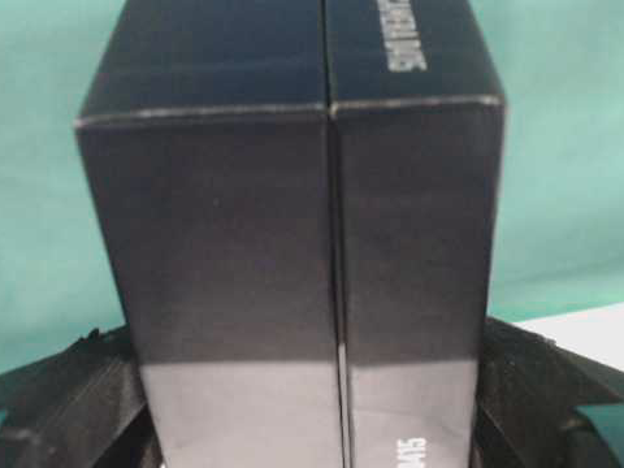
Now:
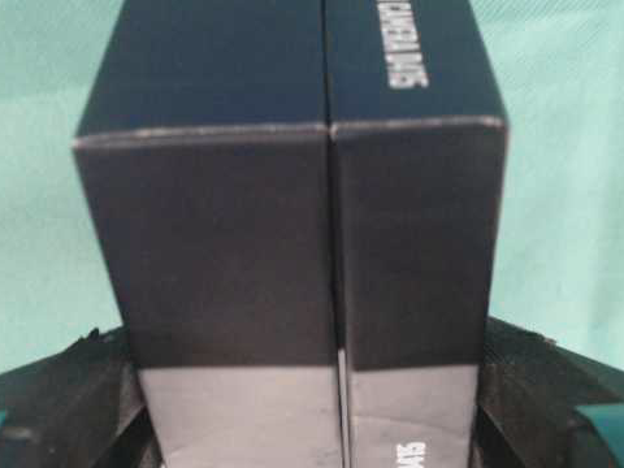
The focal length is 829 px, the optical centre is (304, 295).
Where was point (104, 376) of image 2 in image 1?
on the gripper
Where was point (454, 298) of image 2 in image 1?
moved
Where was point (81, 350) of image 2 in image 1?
on the gripper
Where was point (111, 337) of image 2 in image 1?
on the gripper
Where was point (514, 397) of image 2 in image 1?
on the gripper
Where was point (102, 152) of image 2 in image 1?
moved
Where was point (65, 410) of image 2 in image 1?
on the gripper
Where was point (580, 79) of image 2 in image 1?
out of view
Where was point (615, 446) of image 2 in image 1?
on the gripper
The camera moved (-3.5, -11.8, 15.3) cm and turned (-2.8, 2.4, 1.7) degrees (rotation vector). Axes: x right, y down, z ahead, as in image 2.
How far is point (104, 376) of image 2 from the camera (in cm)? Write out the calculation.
Same point in image 1: it moves with the camera, so can't triangulate
Estimated depth ≈ 12.3 cm
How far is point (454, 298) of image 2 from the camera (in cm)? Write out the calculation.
Same point in image 1: it moved, so can't triangulate
Estimated depth ≈ 11.4 cm
